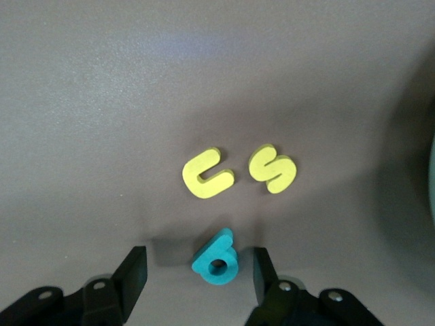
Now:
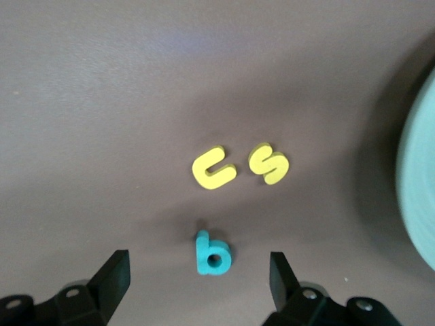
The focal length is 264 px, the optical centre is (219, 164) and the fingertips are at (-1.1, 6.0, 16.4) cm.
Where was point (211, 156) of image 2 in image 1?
[204, 159]
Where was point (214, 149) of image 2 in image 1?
[208, 150]
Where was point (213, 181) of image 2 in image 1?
[207, 189]
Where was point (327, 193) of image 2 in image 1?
[342, 205]
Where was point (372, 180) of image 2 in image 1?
[398, 190]
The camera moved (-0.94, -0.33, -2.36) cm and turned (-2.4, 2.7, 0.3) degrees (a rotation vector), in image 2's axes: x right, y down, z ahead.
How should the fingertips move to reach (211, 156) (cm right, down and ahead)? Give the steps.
Match in image 1: (204, 159)
Lens distortion: small
With the camera's turn undone = (204, 159) rotated by (2.4, -2.7, -0.3) degrees = (191, 148)
Disparity in x = 191 − 211 = -20 px
Pixels from centre = 191 − 219 = -28 px
Depth = (focal length × move right − pixels from centre × move ahead) / disparity = (264 × (-0.94) − (-28) × (-2.36)) / (-20) = (-248.16 − 66.08) / (-20) = -314.24 / (-20) = 15.7 cm
Right of the camera = (x − centre x) × depth / focal length = (211 − 219) × 15.7 / 264 = -0.5 cm
Down from the camera = (y − centre y) × depth / focal length = (156 − 164) × 15.7 / 264 = -0.5 cm
Offset = (right, down, depth) − fingertips = (-0.5, -0.5, 15.7) − (-1.1, 6.0, 16.4) = (0.6, -6.5, -0.7) cm
Between the fingers? no
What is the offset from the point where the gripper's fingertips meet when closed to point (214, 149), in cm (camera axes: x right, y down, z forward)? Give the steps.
Match in image 1: (208, 150)
Lens distortion: small
With the camera's turn undone = (208, 150) rotated by (2.4, -2.7, -0.3) degrees = (195, 139)
Disparity in x = 195 − 214 = -19 px
Pixels from centre = 195 − 219 = -24 px
Depth = (focal length × move right − pixels from centre × move ahead) / disparity = (264 × (-0.94) − (-24) × (-2.36)) / (-19) = (-248.16 − 56.64) / (-19) = -304.8 / (-19) = 16.0 cm
Right of the camera = (x − centre x) × depth / focal length = (214 − 219) × 16.0 / 264 = -0.3 cm
Down from the camera = (y − centre y) × depth / focal length = (149 − 164) × 16.0 / 264 = -0.9 cm
Offset = (right, down, depth) − fingertips = (-0.3, -0.9, 16.0) − (-1.1, 6.0, 16.4) = (0.8, -6.9, -0.4) cm
Between the fingers? no
